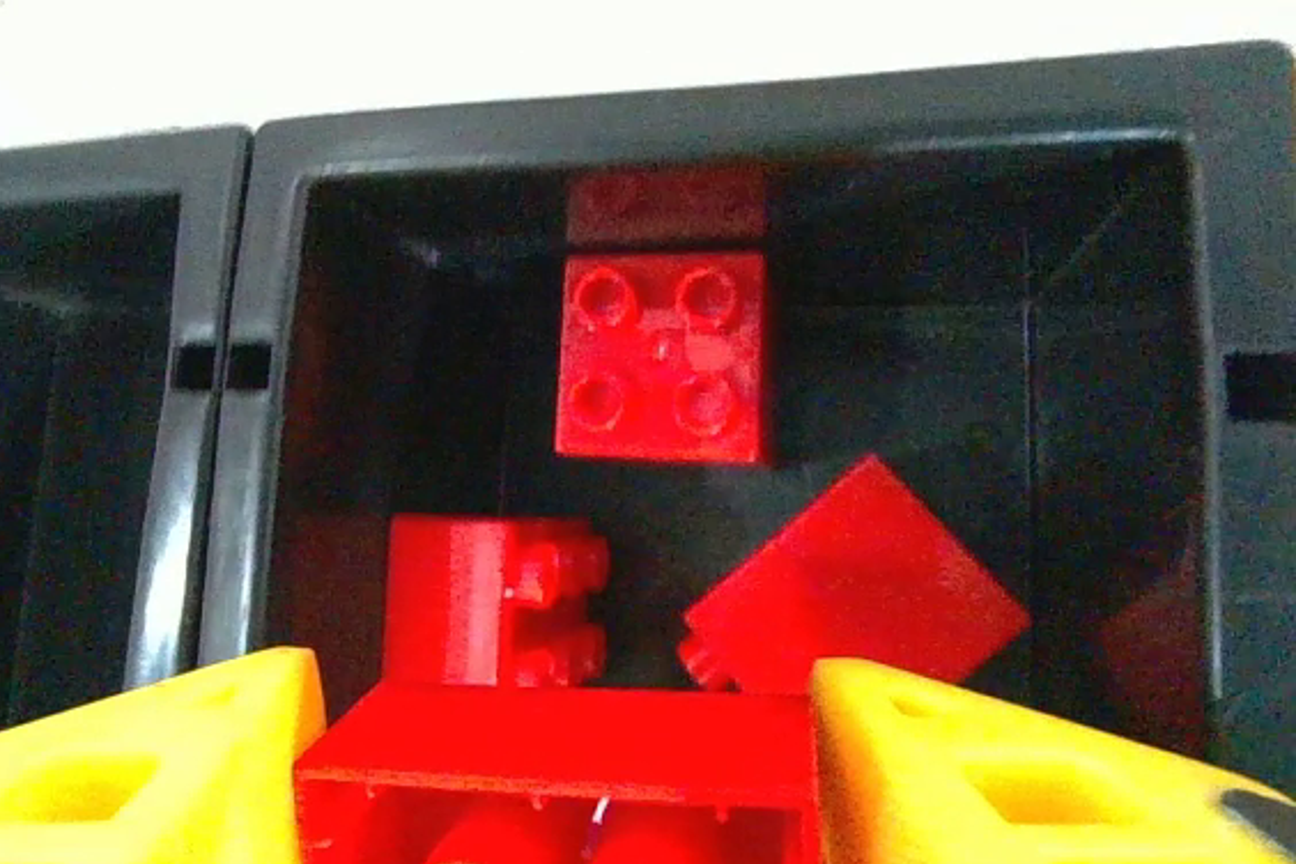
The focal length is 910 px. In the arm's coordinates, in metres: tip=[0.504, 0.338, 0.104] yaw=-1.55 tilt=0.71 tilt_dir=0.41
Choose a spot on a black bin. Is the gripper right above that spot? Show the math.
Black bin: pixel (26, 299)
Where the gripper would land: (566, 703)
Gap right in the picture ≈ -0.153 m
Gap up in the picture ≈ 0.072 m
Picture right, in the arm's axes = (cos(yaw), sin(yaw)) = (cos(-1.55), sin(-1.55)) = (0.021, -1.000)
Picture up, in the arm's axes = (-sin(yaw), cos(yaw)) = (1.000, 0.021)
Move = gap right · picture right + gap up · picture up = -0.153 · (0.021, -1.000) + 0.072 · (1.000, 0.021) = (0.069, 0.155) m
Target = tip + move = (0.504, 0.338) + (0.069, 0.155) = (0.573, 0.493) m
Length of the move = √(0.069² + 0.155²) = 0.170 m
Lined up (within 0.02 m)? 0.170 ≥ 0.02, so no
